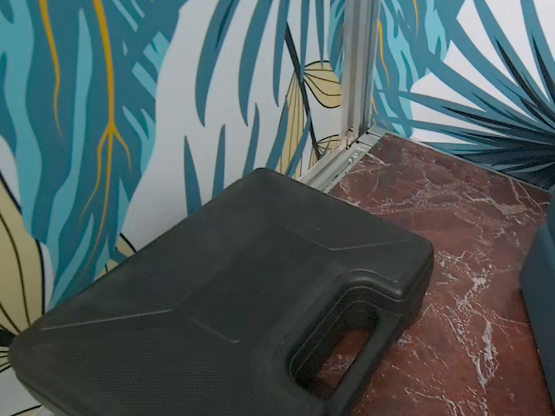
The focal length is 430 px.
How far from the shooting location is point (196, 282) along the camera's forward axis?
1.057 feet

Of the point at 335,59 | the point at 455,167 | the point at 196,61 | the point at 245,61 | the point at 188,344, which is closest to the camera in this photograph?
the point at 188,344

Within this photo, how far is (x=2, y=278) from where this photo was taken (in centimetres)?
33.4

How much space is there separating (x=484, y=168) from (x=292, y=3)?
0.291m

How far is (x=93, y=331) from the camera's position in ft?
0.979

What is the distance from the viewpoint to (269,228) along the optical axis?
1.183ft

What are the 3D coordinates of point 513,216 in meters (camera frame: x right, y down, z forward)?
(0.274, 0.006, 0.457)

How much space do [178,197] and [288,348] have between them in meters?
0.206

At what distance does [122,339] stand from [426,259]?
0.699 ft

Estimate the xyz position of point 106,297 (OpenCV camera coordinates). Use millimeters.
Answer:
(-103, 56, 318)

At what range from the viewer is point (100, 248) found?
1.269 ft

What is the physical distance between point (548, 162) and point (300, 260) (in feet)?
1.281

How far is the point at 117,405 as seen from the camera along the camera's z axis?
0.259 metres

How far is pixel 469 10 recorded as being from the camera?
498mm

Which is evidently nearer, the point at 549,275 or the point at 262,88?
the point at 549,275

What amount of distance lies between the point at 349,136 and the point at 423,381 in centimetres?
40.7

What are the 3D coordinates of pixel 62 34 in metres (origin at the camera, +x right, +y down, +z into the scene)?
(-0.117, -0.093, 0.317)

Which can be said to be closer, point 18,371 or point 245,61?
point 18,371

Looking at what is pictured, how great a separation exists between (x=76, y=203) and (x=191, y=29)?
15.1 cm

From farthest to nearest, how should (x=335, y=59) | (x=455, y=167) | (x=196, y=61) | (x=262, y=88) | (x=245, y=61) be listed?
(x=335, y=59)
(x=455, y=167)
(x=262, y=88)
(x=245, y=61)
(x=196, y=61)

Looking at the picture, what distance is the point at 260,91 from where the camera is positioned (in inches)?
19.14

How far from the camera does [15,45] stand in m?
0.299

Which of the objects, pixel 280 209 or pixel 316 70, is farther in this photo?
pixel 316 70
